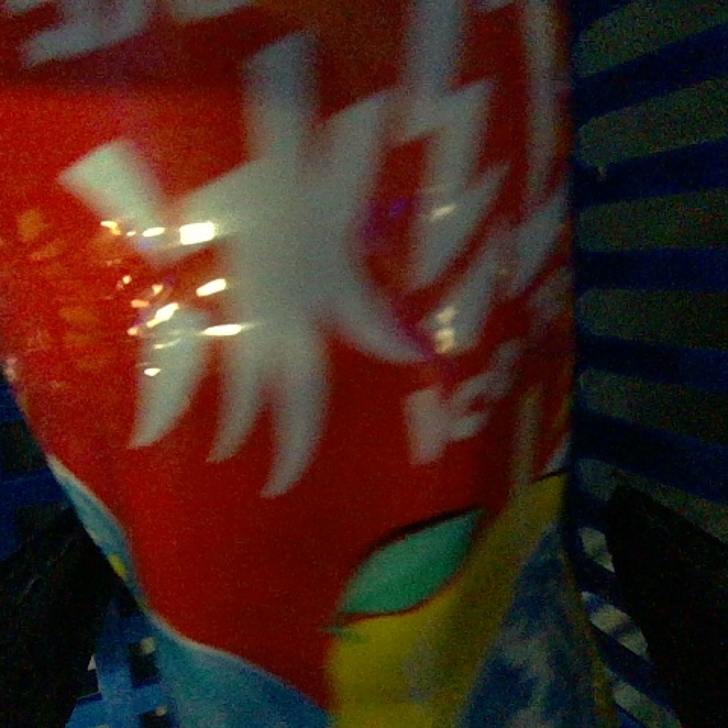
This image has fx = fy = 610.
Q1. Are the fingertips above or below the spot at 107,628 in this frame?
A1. In the frame, the fingertips are above the spot at 107,628.

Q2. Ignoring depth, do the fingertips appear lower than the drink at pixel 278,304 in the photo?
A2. Yes.

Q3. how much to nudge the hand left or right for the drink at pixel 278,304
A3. Probably 11 mm to the left.

